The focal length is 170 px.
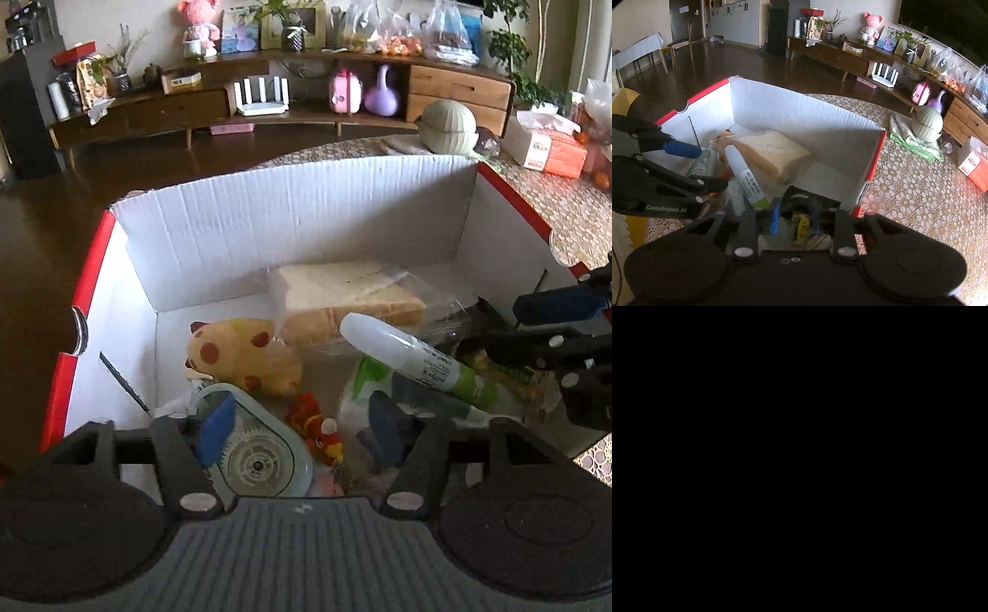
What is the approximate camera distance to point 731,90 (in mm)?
300

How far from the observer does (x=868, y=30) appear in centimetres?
134.6

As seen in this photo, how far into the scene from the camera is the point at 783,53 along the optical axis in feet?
6.975

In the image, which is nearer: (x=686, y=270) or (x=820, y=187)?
(x=686, y=270)

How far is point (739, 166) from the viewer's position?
179mm

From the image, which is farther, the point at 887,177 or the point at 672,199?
the point at 887,177

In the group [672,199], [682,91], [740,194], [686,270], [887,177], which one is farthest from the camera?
[682,91]

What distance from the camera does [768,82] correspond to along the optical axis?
1.635 meters

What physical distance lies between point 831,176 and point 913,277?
24.5cm

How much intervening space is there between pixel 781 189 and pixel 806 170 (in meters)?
0.056

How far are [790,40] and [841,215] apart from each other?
242.3cm

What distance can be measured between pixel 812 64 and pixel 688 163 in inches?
88.82

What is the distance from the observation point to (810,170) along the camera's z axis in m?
0.288

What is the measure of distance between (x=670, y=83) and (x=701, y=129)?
235.4 centimetres

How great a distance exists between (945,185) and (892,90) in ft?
4.860

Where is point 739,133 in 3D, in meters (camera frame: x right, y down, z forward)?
(-0.115, -0.055, 0.339)

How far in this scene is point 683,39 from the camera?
6.999ft

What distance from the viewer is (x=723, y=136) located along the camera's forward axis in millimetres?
256

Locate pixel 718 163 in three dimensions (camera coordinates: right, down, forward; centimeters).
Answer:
(-11.8, 0.4, 24.6)

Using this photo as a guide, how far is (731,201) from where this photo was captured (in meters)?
0.191

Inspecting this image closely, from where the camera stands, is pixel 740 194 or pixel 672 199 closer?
pixel 672 199

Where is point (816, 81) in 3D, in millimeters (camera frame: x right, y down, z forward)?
(212, -846, 1718)

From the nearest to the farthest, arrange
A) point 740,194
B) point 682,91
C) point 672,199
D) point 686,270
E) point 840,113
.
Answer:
1. point 686,270
2. point 672,199
3. point 740,194
4. point 840,113
5. point 682,91
